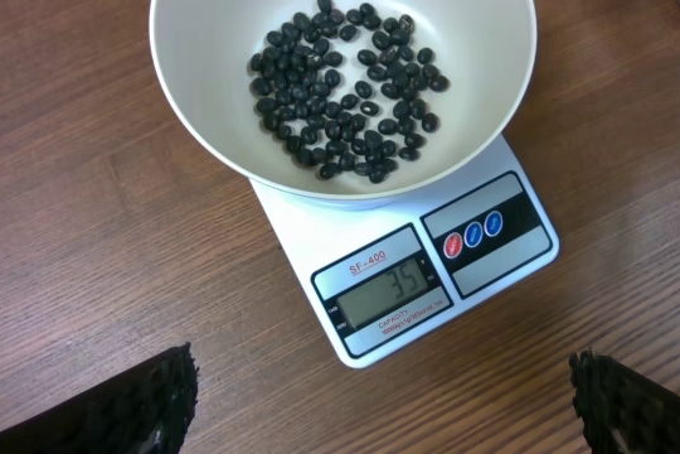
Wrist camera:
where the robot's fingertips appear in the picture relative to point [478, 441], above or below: above
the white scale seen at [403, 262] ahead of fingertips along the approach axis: 138 millimetres
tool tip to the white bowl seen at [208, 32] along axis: 156 millimetres
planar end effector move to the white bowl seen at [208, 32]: 94 millimetres to the left; 71 millimetres up
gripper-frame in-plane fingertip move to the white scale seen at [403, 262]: 5 millimetres to the right; 53 millimetres down
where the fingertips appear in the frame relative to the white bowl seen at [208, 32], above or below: below
